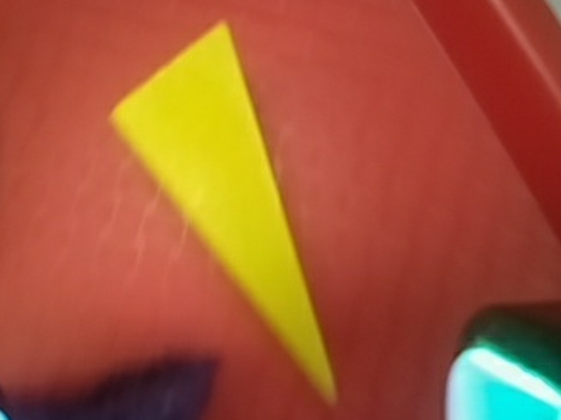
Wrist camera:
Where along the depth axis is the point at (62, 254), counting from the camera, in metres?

0.125 m

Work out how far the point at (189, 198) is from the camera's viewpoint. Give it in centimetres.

9.6 cm

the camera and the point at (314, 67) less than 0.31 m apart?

yes

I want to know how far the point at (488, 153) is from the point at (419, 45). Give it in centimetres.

2.9 cm

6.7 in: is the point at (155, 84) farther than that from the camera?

no

